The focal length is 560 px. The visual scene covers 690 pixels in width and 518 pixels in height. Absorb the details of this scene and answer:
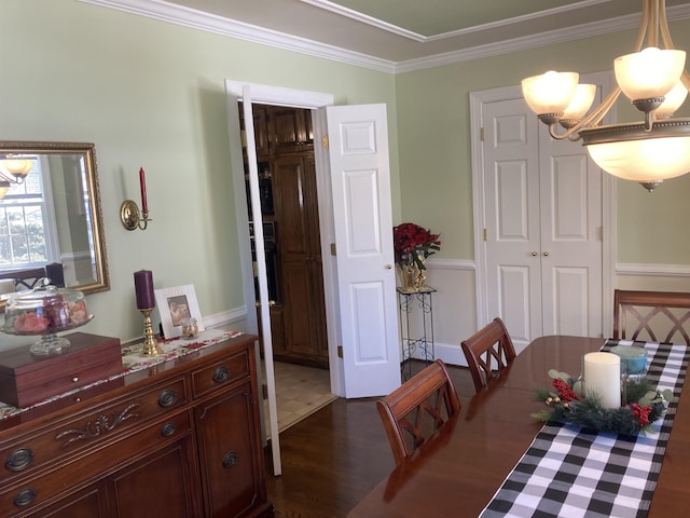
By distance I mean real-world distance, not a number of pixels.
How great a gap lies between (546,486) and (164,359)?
1487 mm

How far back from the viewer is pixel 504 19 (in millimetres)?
3434

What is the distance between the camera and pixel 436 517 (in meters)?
1.23

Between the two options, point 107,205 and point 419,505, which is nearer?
point 419,505

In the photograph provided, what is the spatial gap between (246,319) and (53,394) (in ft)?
4.73

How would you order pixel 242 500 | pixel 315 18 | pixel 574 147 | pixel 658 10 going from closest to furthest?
pixel 658 10
pixel 242 500
pixel 315 18
pixel 574 147

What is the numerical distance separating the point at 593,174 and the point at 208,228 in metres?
2.55

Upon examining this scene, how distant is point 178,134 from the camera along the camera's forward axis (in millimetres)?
2797

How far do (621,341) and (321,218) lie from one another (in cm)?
211

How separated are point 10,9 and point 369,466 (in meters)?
2.64

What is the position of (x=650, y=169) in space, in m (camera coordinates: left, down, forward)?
(-0.89, -0.26, 1.63)

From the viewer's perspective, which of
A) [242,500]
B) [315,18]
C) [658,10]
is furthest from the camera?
[315,18]

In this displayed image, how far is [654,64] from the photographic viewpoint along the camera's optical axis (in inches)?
50.8

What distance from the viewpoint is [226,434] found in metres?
2.37

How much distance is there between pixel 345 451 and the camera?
319cm

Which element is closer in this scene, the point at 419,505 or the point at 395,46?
the point at 419,505

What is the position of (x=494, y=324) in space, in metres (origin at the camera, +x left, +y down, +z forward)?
(-0.62, 0.27, 2.34)

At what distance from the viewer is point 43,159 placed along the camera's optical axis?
2203mm

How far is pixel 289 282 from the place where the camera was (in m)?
4.71

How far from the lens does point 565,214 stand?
3918 millimetres

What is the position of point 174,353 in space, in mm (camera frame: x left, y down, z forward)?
(701, 387, 2305)

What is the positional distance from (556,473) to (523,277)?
2.90 meters

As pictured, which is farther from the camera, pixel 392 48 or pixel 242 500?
pixel 392 48
